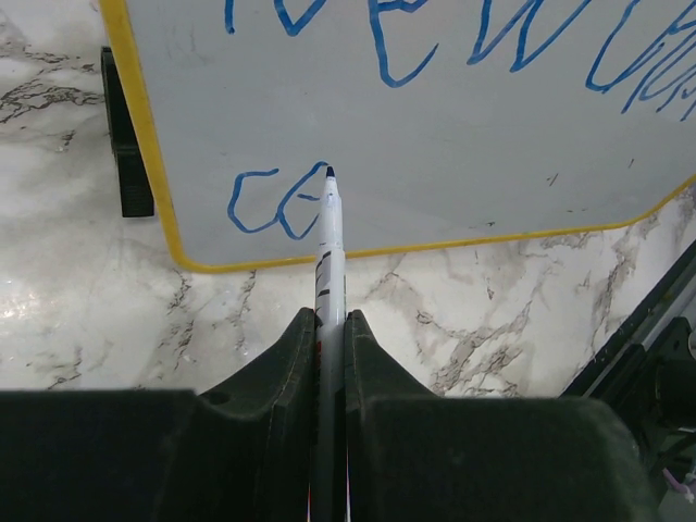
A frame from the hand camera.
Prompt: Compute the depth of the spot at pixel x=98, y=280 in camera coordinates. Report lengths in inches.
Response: 7.3 inches

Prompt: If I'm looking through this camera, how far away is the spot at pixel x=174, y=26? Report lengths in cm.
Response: 10.7 centimetres

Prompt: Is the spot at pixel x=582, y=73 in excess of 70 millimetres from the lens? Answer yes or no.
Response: Yes

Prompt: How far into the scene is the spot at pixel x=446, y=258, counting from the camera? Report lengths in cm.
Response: 29.9 centimetres

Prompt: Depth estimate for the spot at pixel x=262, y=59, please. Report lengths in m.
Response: 0.121 metres

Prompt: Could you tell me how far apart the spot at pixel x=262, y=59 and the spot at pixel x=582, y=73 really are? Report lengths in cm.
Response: 11.9 centimetres

